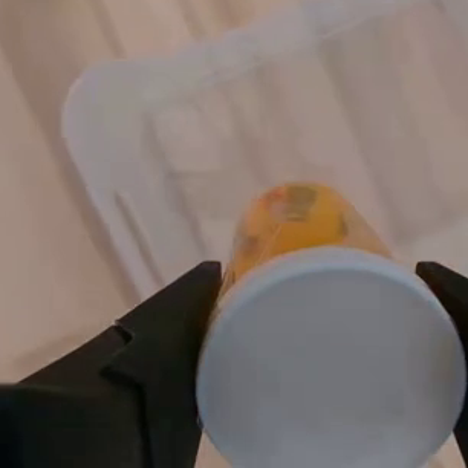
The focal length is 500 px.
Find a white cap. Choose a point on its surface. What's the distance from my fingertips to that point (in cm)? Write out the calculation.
Where the fingertips would meet: pixel (327, 282), depth ≈ 10.9 cm
White cap: pixel (331, 375), depth ≈ 8.2 cm
Forward = object depth − fingertip depth = 8.2 − 10.9 = -2.7 cm
Right of the fingertips ≈ -0.2 cm
Down from the fingertips ≈ 1.1 cm
Straight-line distance = √(forward² + right² + down²) = √((-2.7)² + (-0.2)² + 1.1²) = 2.9 cm
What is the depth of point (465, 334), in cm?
8.3
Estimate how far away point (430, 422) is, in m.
0.085
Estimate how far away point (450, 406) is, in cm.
8.4
